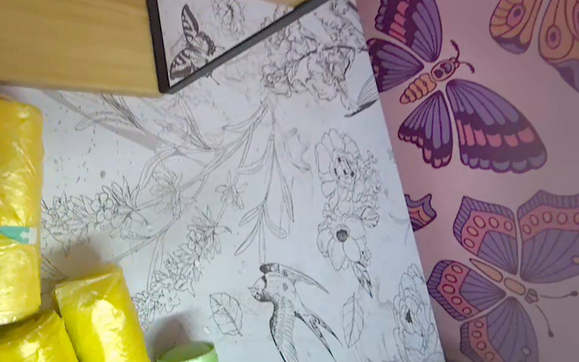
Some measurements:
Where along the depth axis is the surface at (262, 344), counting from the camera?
439 mm
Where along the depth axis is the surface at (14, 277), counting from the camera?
225 mm
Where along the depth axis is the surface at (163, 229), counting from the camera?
369 mm
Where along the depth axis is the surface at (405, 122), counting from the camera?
757 mm
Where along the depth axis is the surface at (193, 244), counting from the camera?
393 mm
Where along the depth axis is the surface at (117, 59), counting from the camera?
349 mm
